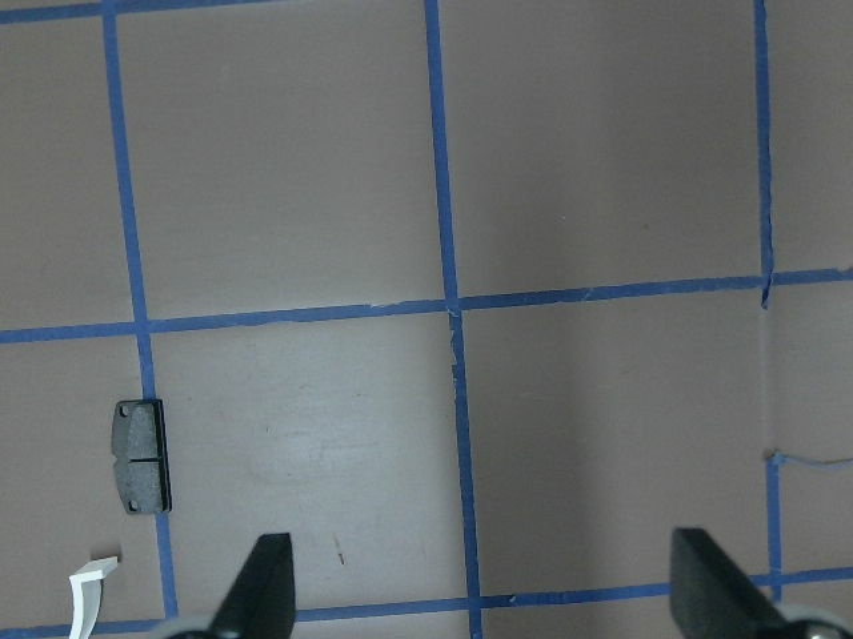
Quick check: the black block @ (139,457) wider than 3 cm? Yes.
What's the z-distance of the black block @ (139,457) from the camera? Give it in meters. 0.47 m.
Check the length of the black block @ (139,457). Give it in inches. 4 in.
